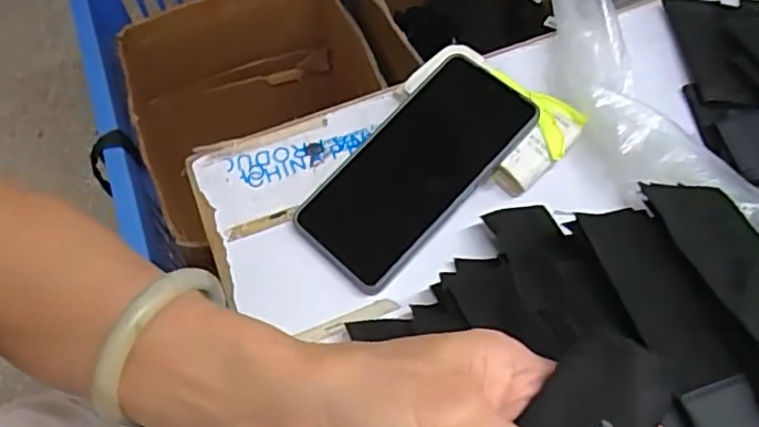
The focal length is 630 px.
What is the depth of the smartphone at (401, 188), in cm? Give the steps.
Edges: (501, 81), (330, 262)
Physical size across the line of sight ≈ 16.8 cm
Apparent size = √((501 − 330)² + (262 − 81)²) = 249 px
Distance = focal length × physical size ÷ apparent size = 630 × 16.8 ÷ 249 = 42.5 cm
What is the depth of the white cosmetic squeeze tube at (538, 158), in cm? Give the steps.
Edges: (570, 118), (503, 190)
Physical size across the line of sight ≈ 6.7 cm
Apparent size = √((570 − 503)² + (190 − 118)²) = 98 px
Distance = focal length × physical size ÷ apparent size = 630 × 6.7 ÷ 98 = 43.1 cm
